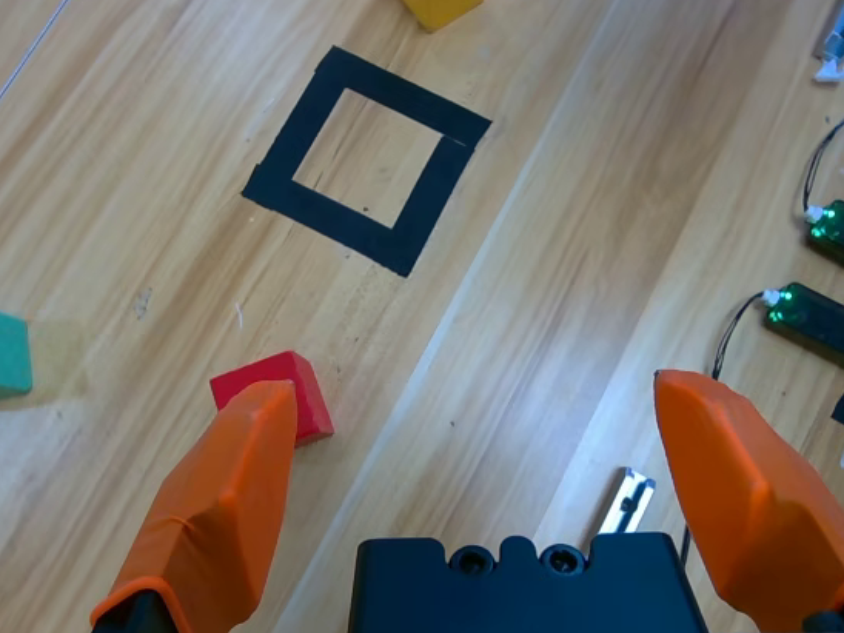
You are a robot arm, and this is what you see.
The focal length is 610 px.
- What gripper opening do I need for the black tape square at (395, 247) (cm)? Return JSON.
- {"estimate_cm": 10.1}
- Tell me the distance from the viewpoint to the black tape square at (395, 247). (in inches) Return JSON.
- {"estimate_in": 12.8}
